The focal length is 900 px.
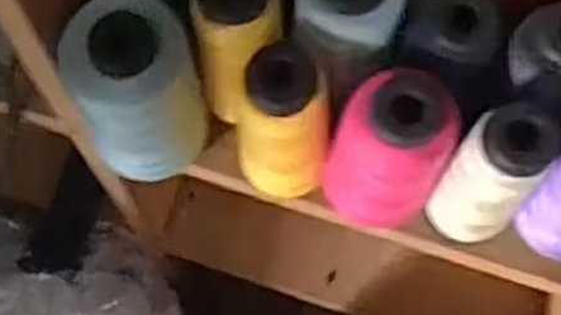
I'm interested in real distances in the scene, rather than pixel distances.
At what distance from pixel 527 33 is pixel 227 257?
17.28 inches

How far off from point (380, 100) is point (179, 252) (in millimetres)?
439

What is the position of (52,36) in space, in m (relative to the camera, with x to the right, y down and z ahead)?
(-0.098, -0.052, 0.380)

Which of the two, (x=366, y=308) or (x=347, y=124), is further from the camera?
(x=366, y=308)

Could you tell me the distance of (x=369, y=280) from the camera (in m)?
0.777

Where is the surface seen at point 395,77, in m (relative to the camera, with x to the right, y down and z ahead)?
(0.047, -0.033, 0.379)

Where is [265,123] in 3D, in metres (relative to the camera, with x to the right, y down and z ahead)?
(-0.007, -0.015, 0.392)

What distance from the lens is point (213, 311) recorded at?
1050 millimetres

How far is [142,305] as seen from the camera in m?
0.712

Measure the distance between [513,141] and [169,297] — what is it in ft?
1.427

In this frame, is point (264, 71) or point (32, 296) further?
point (32, 296)

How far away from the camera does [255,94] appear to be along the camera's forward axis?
0.378 meters

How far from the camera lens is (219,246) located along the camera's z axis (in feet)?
2.545

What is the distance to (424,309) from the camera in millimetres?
777

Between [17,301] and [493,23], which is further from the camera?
[17,301]

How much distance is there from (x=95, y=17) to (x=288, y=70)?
0.271 feet

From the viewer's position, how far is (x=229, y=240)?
773 millimetres

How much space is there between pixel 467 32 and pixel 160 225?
44.1 centimetres

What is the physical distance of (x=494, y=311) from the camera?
763 millimetres

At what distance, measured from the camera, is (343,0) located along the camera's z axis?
39.1cm

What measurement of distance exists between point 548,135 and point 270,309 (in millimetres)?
729
